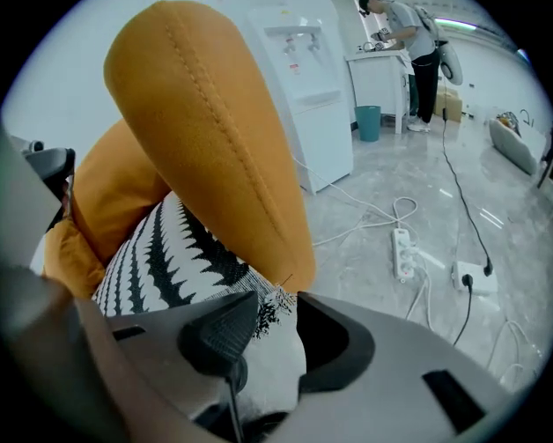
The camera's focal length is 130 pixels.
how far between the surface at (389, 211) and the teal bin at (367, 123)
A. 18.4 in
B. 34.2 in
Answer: B
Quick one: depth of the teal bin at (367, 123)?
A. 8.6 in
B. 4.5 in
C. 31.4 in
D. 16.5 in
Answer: C
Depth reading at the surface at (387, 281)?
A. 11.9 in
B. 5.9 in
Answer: A
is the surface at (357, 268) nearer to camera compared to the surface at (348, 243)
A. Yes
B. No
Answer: A
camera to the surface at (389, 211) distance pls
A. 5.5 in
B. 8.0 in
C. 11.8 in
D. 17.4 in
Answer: D
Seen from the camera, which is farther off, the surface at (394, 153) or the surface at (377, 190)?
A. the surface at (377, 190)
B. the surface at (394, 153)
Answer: B
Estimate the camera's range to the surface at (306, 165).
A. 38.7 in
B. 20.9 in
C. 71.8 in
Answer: B
